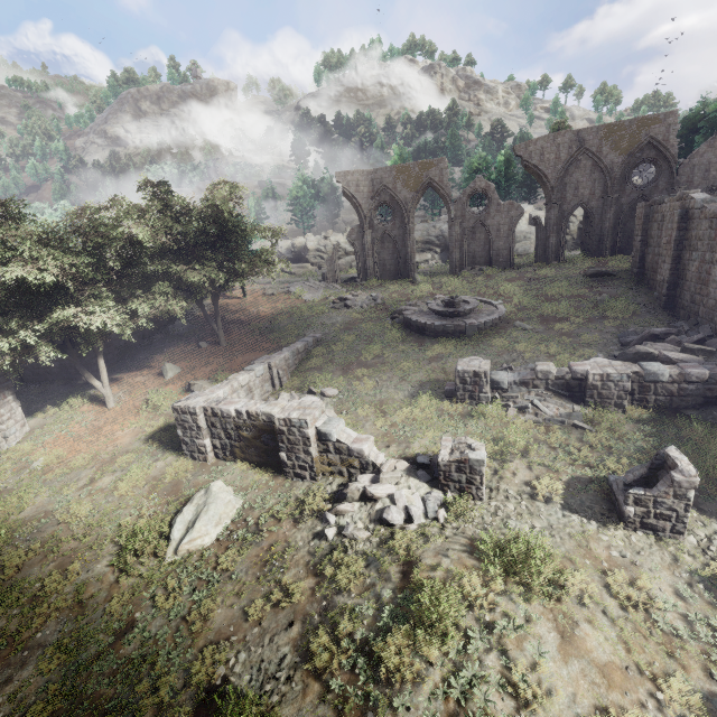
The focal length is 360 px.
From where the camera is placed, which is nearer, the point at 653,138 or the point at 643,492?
the point at 643,492

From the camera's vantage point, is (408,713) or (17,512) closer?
(408,713)

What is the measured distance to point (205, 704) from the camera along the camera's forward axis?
23.4ft

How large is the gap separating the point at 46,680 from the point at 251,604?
14.9 feet

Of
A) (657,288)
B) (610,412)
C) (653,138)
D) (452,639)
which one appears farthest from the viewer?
(653,138)

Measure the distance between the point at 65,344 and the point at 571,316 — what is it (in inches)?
1042

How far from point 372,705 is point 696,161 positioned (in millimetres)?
36571

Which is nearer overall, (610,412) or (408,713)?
(408,713)

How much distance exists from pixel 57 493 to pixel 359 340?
15572mm

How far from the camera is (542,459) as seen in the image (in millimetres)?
11344

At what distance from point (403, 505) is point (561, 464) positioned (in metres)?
5.26

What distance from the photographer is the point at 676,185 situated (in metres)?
26.3

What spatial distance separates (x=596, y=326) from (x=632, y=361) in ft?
14.4

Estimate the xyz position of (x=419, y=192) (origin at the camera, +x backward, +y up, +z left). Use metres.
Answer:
(-31.20, 14.48, -5.31)

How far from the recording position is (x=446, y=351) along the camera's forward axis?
18781mm

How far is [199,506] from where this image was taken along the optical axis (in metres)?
11.5

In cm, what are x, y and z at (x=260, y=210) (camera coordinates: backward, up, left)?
(-6394, 2647, 1748)

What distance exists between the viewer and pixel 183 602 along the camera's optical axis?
363 inches

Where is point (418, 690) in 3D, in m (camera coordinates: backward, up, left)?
(-6.17, -5.72, -1.03)

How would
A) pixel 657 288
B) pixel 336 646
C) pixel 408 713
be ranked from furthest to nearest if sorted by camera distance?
pixel 657 288 > pixel 336 646 > pixel 408 713

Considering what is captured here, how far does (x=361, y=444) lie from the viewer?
1170cm

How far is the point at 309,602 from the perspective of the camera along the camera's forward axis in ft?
27.7

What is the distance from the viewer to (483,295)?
2598 centimetres
